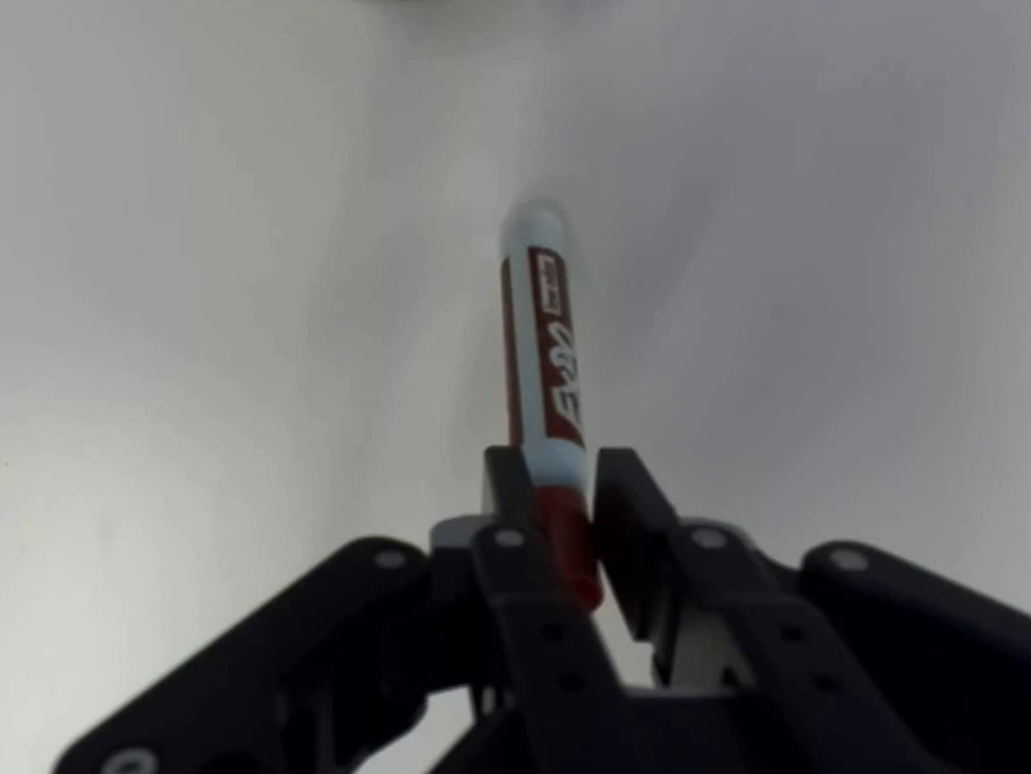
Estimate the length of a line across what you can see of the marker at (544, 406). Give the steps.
Real span ≈ 1.6 cm
Opposite edges: (507, 410), (579, 404)
Span in the image = √((579 − 507)² + (410 − 404)²) = 72 px
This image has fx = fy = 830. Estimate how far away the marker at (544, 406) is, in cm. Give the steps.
Depth = focal length × real span / span in the image = 830 × 1.6 / 72 = 18.4 cm
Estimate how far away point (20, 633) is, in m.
0.25
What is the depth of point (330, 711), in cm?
10.4
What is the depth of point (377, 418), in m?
0.25
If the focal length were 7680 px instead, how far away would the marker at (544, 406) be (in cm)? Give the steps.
Depth = focal length × real span / span in the image = 7680 × 1.6 / 72 = 170.7 cm
